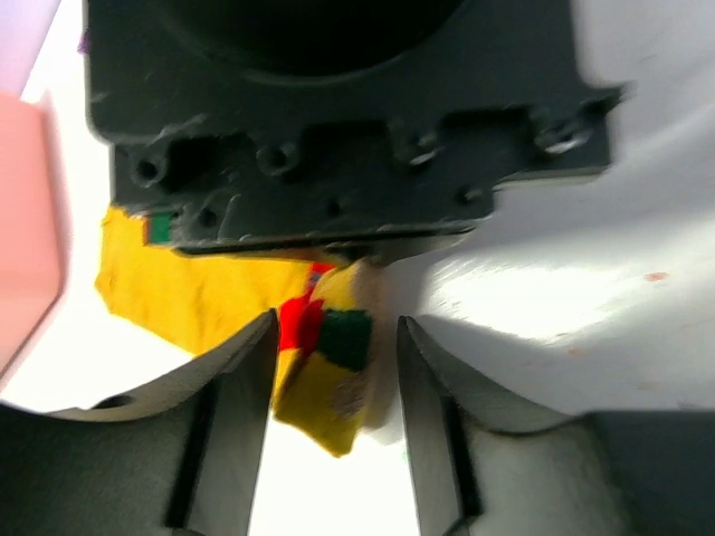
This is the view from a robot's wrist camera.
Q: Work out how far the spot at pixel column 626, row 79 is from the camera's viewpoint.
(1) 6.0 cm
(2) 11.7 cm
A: (2)
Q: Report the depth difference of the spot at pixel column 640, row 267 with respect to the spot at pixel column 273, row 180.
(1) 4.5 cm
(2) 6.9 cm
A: (1)
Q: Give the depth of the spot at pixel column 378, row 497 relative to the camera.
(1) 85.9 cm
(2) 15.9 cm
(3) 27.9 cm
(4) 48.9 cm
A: (2)
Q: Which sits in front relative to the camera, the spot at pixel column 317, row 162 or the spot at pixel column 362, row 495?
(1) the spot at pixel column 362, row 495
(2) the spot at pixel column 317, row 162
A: (2)
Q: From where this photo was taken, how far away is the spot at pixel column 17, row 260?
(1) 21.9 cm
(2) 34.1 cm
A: (2)
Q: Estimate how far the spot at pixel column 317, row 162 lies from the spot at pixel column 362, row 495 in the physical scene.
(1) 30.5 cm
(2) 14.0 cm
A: (2)
